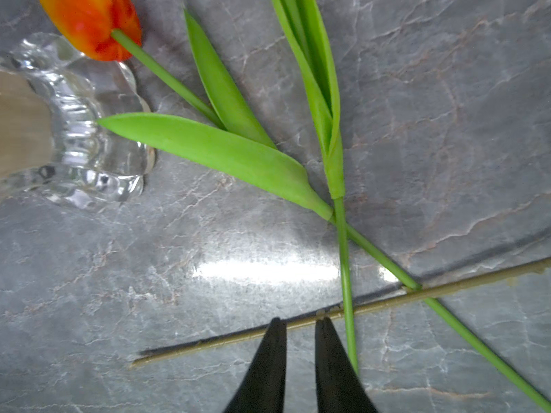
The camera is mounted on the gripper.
Prompt: Project the fingertip-to-orange-yellow tulip vector onto the approach axis: how long is it, in cm? Round it.
Response: 6 cm

Prompt: Tell the distance of the fingers tips to the tulip stem at 118,35. I need it in cm. Round it.
Response: 14 cm

Prompt: Gripper-to-orange-yellow tulip alignment offset, please. I need it in cm. Round it.
Response: left: 9 cm, up: 11 cm

